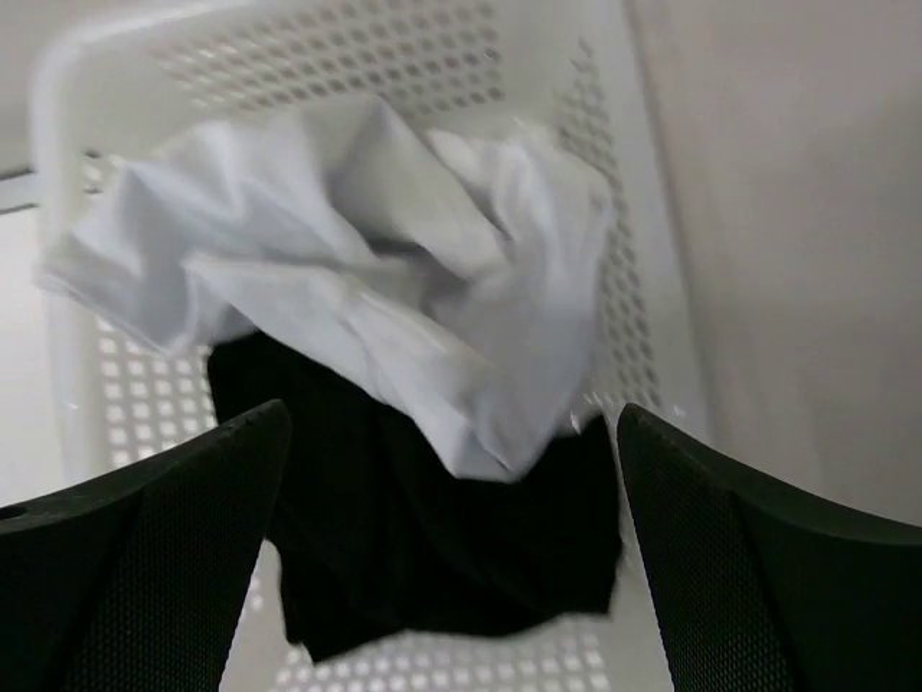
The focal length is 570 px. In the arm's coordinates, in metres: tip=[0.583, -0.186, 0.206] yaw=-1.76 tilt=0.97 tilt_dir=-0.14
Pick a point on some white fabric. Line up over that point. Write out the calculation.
White fabric: pixel (424, 267)
Where the gripper would land: (475, 408)
Gap right in the picture ≈ -0.032 m
Gap up in the picture ≈ 0.069 m
Picture right, in the arm's axes = (cos(yaw), sin(yaw)) = (cos(-1.76), sin(-1.76)) = (-0.188, -0.982)
Picture up, in the arm's axes = (-sin(yaw), cos(yaw)) = (0.982, -0.188)
Move = gap right * picture right + gap up * picture up = -0.032 * (-0.188, -0.982) + 0.069 * (0.982, -0.188) = (0.074, 0.018) m
Goal = tip + move = (0.583, -0.186) + (0.074, 0.018) = (0.657, -0.168) m
Length of the move = sqrt(0.074^2 + 0.018^2) = 0.076 m
Lined up before the move (within 0.02 m)? 0.076 >= 0.02, so no
